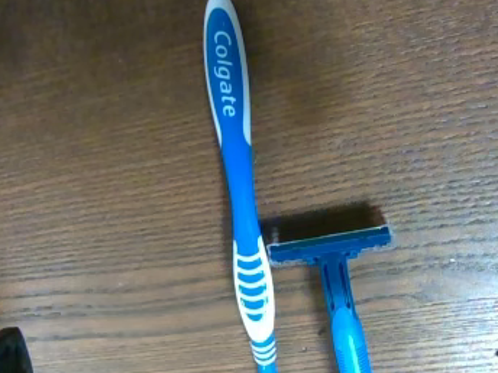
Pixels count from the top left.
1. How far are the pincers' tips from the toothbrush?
7 cm.
